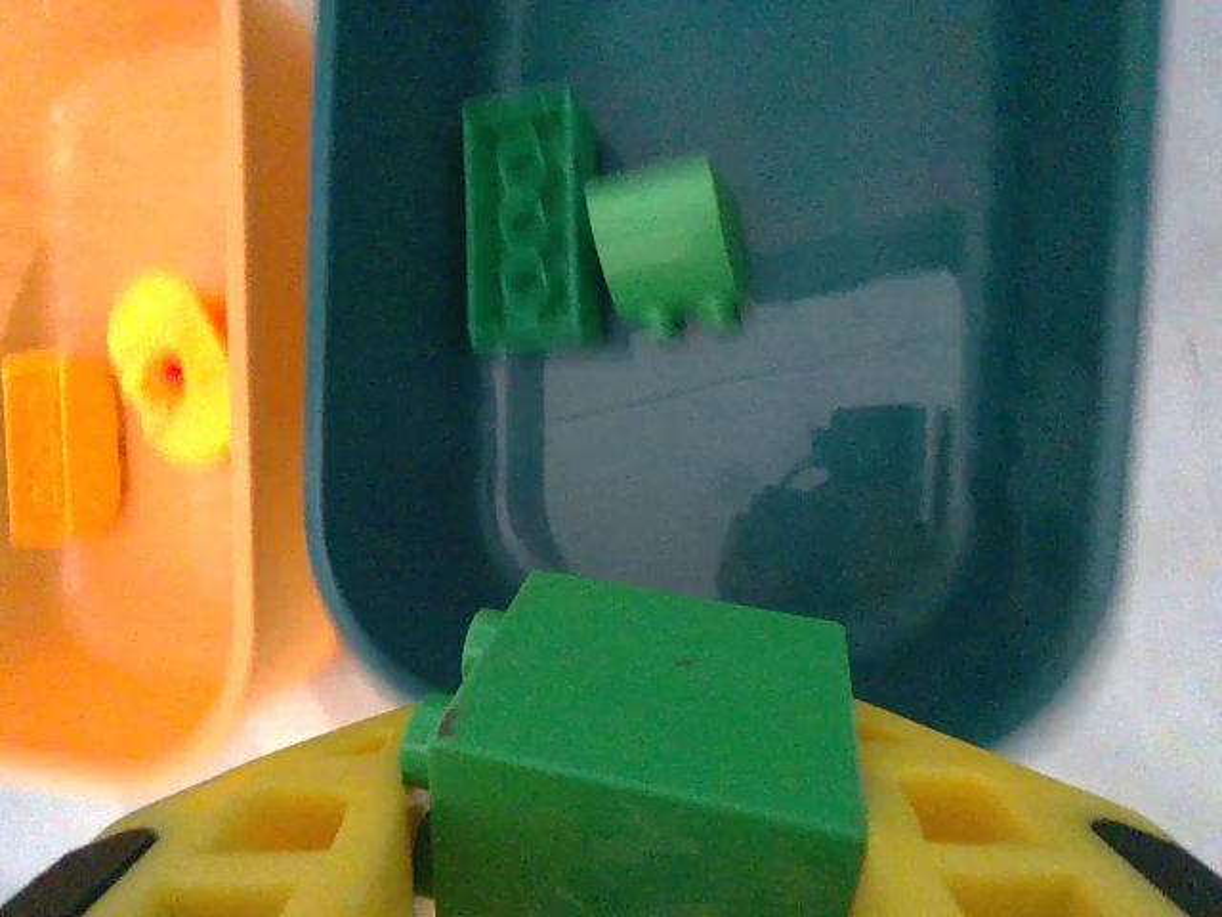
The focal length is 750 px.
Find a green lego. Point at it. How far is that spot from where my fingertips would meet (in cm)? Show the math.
Where the fingertips would meet: at (614, 744), depth ≈ 9.3 cm
Green lego: at (608, 784), depth ≈ 5.9 cm
Ahead = object depth - fingertip depth = 5.9 - 9.3 = -3.4 cm
Right of the fingertips ≈ -0.1 cm
Down from the fingertips ≈ -1.0 cm
Distance = √(ahead² + right² + down²) = √((-3.4)² + (-0.1)² + (-1.0)²) = 3.5 cm
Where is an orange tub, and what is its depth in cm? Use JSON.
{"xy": [155, 115], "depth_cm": 26.5}
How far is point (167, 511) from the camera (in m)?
0.269
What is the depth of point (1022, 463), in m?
0.159
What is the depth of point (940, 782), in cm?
6.9
